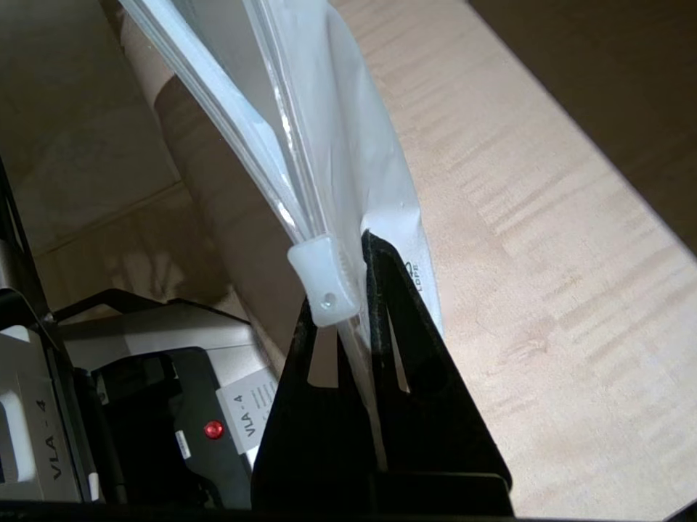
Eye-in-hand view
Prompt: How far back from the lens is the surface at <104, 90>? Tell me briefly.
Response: About 1.255 m.

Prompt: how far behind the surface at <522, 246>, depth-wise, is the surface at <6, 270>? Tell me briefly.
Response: Looks like 0.132 m.

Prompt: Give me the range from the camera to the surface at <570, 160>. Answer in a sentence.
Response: It's about 0.267 m away.

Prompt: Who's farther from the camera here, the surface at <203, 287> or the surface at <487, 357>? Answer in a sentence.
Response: That's the surface at <203, 287>.

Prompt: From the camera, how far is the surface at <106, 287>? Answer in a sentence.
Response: The surface at <106, 287> sits about 1.047 m away.

